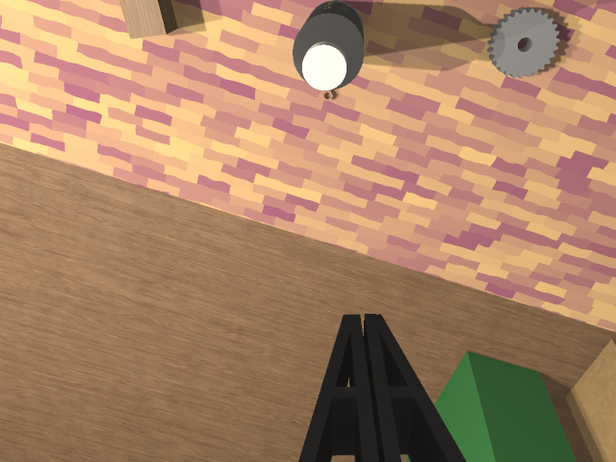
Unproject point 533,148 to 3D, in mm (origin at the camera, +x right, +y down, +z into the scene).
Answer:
(230, -84, 525)

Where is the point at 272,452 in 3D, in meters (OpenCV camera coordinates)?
(-0.148, 0.938, 2.204)

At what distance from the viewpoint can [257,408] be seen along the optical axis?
2.080 metres

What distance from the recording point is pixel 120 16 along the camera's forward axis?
0.499 m

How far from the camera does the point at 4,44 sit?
0.522 metres

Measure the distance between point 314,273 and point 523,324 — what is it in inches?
29.08

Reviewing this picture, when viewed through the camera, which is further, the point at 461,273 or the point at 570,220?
the point at 461,273

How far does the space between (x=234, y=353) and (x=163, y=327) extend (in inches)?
10.91

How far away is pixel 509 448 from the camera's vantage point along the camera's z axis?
4.939 ft

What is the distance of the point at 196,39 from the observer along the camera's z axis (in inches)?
19.80

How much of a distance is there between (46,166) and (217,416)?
1.160 metres

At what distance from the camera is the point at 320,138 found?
54.0cm

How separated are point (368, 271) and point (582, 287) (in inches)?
44.31

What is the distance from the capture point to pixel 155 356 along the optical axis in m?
1.988

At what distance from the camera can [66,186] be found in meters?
1.659
